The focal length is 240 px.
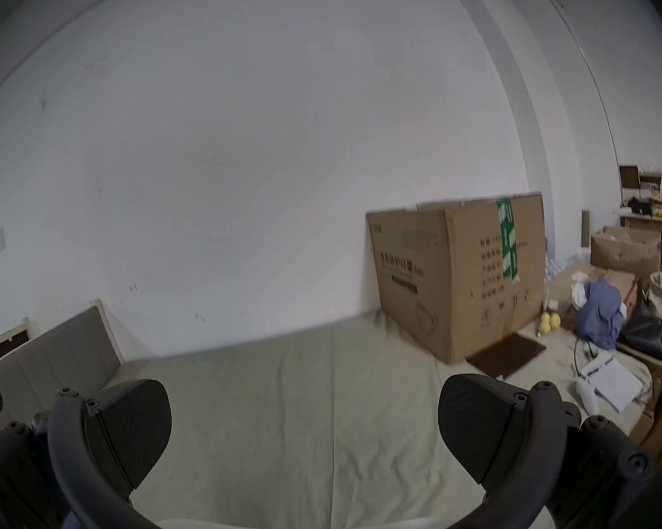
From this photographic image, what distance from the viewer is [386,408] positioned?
0.590 metres

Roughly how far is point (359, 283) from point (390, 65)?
1253 mm

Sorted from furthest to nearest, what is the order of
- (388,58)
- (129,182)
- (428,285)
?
(388,58) > (129,182) > (428,285)

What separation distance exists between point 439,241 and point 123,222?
4.537 feet

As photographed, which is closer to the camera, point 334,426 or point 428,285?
point 334,426

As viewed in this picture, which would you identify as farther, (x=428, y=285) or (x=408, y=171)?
(x=408, y=171)

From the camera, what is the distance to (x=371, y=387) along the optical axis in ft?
2.274

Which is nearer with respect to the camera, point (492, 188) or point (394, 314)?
point (394, 314)

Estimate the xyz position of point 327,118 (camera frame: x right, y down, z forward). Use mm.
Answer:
(-2, -716, 1064)

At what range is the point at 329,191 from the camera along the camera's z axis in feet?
3.712

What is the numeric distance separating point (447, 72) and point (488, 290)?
141.8cm

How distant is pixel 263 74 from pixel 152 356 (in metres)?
1.612

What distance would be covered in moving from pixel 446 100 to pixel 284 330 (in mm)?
1636

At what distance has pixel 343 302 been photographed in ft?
4.067

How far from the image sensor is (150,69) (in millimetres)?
781

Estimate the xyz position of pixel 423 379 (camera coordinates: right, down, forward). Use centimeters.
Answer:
(29.4, 35.5, 67.8)

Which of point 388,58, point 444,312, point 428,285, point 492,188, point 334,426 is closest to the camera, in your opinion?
point 334,426

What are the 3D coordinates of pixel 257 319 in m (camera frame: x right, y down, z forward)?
(-0.360, 0.276, 1.151)

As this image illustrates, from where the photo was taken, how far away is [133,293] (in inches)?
38.62

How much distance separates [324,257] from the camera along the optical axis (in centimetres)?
118.1

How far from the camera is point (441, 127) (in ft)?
3.945

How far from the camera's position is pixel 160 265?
1.000 meters

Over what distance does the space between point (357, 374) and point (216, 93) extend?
1377 mm
